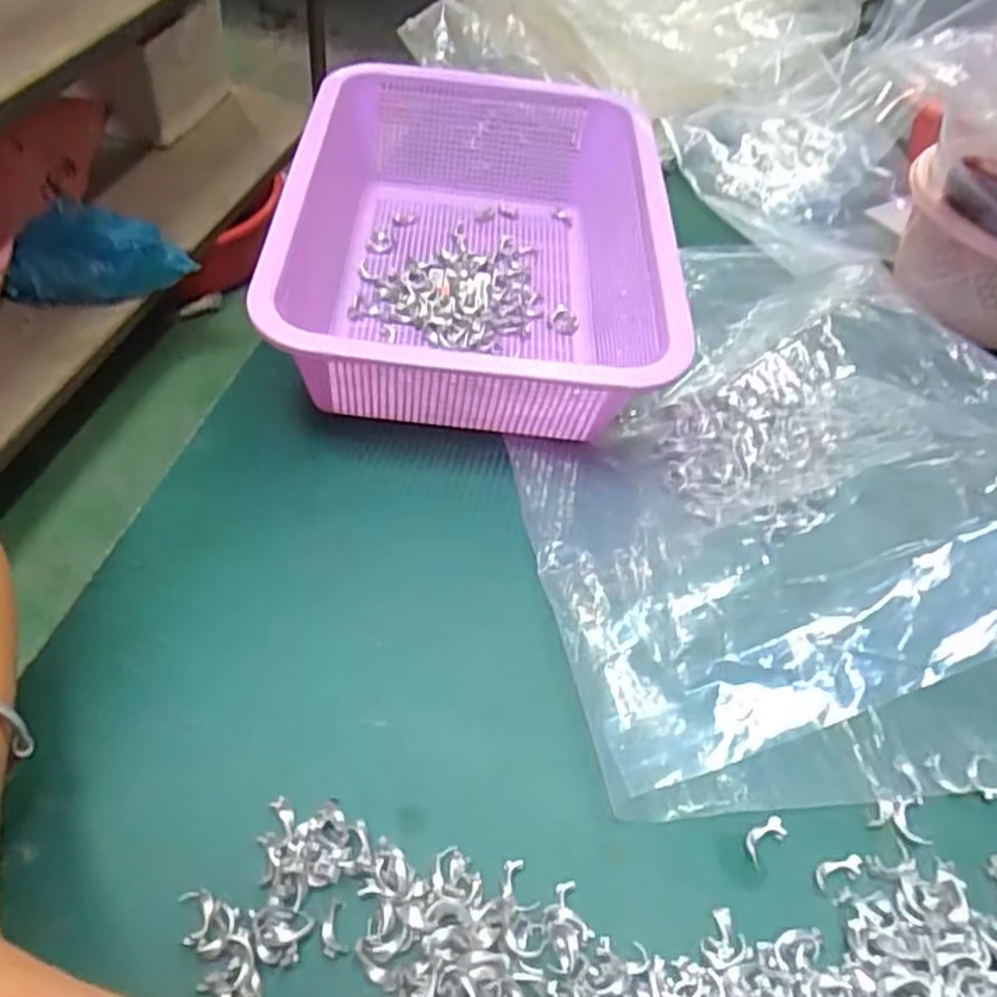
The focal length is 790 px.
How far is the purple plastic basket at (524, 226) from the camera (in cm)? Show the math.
Edge pixels: (247, 296), (689, 299)
Actual span ~ 27.3 cm
Span in pixels = sqrt((689 - 247)**2 + (299 - 296)**2) = 442 px
Distance from the camera = focal length * actual span / span in pixels = 790 * 27.3 / 442 = 48.8 cm
